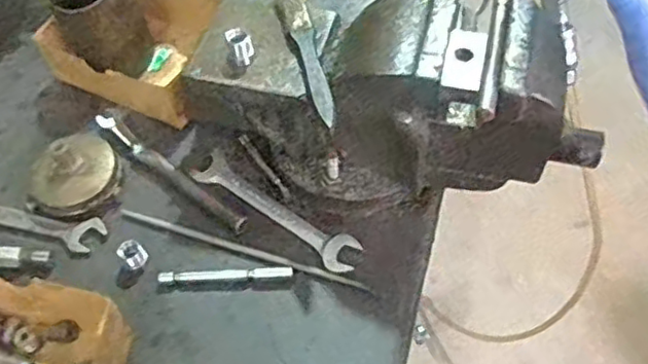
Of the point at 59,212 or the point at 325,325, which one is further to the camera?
the point at 59,212

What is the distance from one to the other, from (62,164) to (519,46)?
0.39 metres

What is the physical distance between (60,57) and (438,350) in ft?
2.48

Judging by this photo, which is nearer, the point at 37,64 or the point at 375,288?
the point at 375,288

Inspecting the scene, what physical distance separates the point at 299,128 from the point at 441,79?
0.14 metres

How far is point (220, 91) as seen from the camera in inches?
20.23

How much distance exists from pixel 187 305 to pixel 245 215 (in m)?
0.09

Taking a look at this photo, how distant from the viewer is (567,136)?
0.52 metres

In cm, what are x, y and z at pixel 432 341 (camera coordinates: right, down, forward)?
(18.3, 26.9, 110.7)

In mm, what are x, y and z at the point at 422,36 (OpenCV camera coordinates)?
(70, -103, 467)

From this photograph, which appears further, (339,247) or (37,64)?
(37,64)

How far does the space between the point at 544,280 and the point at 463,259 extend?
0.465 ft

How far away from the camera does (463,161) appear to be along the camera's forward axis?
535mm

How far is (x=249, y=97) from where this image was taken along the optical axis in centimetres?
51.2

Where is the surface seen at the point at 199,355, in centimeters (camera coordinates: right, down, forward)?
(-9.5, 13.2, 50.1)

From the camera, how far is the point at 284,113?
52.4 centimetres

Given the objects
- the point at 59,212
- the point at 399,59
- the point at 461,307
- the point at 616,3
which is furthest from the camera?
the point at 461,307

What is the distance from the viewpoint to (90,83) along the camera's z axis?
64.2cm

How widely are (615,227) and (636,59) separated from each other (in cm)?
88.4

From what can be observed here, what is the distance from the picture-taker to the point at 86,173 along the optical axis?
1.863 feet

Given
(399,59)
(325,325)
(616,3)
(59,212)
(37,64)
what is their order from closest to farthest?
(616,3), (399,59), (325,325), (59,212), (37,64)

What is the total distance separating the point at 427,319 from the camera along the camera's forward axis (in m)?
1.13

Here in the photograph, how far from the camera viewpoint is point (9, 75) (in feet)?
2.20
